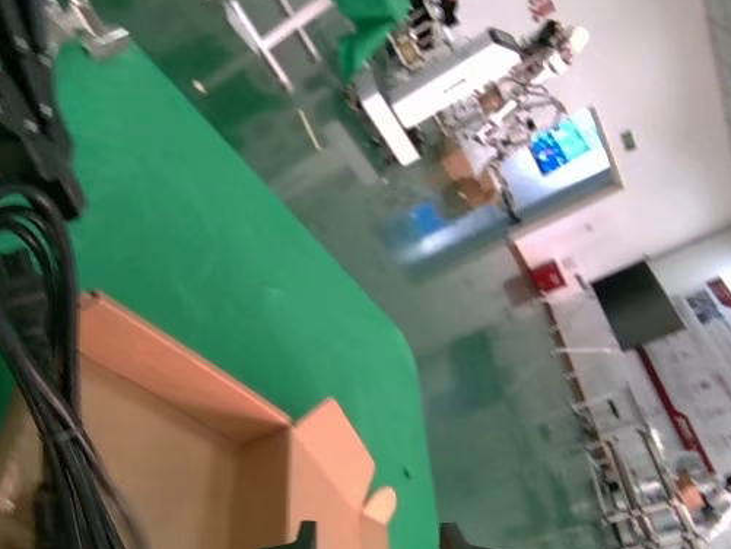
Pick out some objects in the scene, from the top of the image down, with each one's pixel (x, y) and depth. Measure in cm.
1. blue display screen: [552, 149], 573.5 cm
2. open cardboard box: [476, 190], 576.2 cm
3. red box: [547, 278], 620.5 cm
4. wall-mounted black screen: [638, 310], 546.0 cm

